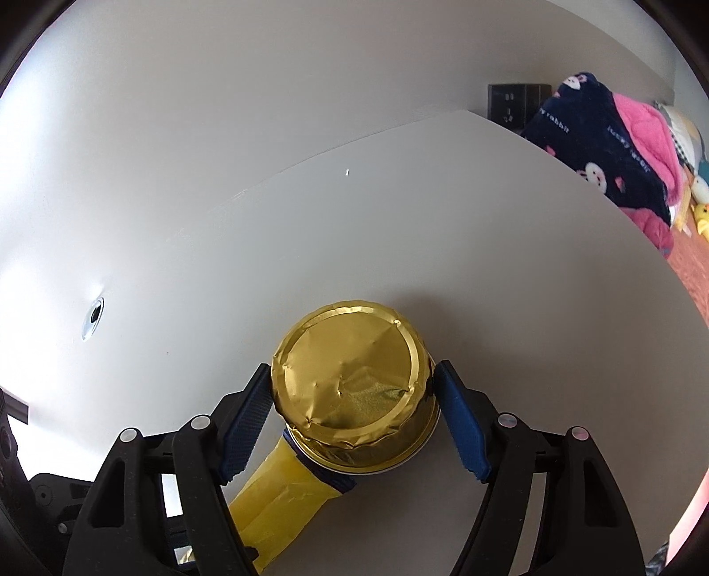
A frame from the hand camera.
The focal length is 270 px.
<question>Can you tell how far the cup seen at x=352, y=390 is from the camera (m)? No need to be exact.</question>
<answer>About 0.10 m</answer>
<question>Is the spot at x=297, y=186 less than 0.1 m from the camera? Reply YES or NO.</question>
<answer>NO</answer>
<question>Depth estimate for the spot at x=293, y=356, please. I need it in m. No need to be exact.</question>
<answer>About 0.11 m</answer>
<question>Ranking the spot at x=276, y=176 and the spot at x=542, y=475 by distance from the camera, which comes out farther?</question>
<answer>The spot at x=276, y=176</answer>
